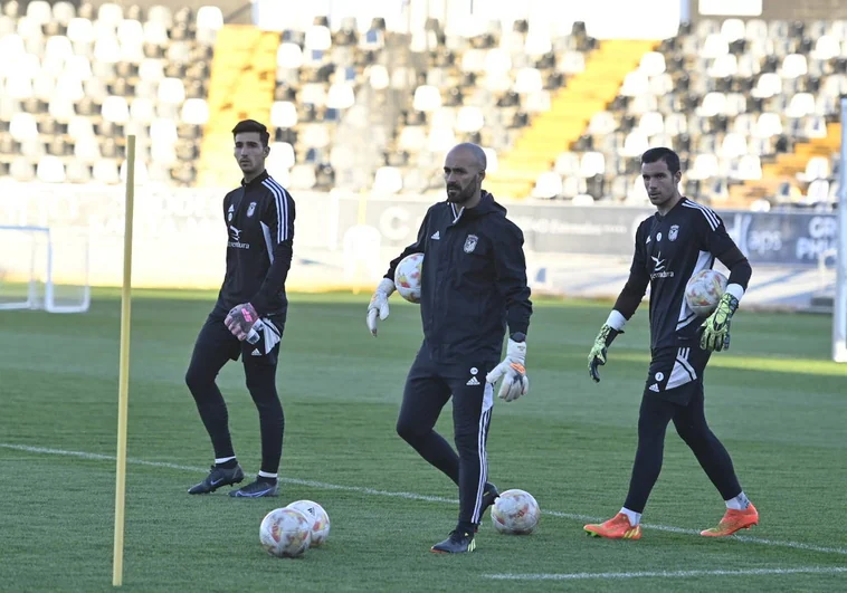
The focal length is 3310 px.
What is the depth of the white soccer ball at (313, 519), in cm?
1520.3
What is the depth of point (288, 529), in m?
14.727
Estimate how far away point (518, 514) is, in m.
16.391
